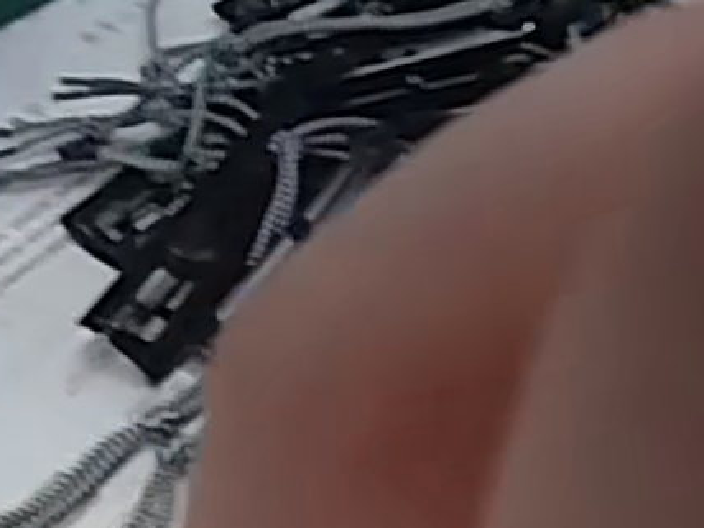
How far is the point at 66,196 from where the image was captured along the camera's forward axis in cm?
43.6

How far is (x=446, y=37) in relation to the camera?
0.48 meters

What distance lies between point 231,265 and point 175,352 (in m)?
0.03

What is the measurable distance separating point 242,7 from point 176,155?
0.12 metres

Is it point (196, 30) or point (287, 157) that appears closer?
point (287, 157)

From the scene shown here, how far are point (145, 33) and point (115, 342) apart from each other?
0.18 meters

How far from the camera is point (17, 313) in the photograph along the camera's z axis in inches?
15.65

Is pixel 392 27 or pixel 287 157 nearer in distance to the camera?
pixel 287 157

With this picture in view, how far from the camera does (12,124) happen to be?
18.44 inches

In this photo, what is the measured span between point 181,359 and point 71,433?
0.04m

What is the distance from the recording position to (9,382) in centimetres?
37.6

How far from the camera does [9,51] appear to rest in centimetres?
49.3

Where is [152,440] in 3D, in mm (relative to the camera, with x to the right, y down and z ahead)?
(-55, 48, 358)

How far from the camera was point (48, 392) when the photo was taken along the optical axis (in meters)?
0.38

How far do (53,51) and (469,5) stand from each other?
0.16m

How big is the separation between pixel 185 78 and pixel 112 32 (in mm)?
75

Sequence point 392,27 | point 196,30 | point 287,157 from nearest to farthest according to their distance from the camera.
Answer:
1. point 287,157
2. point 392,27
3. point 196,30

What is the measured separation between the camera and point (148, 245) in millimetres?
414

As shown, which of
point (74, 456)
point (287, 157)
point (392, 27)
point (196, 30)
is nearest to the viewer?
point (74, 456)

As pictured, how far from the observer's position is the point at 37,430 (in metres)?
0.36

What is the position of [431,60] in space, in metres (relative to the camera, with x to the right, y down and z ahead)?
(0.028, -0.073, 0.471)

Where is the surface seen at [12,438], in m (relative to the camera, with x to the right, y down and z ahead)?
(-0.094, 0.048, 0.358)
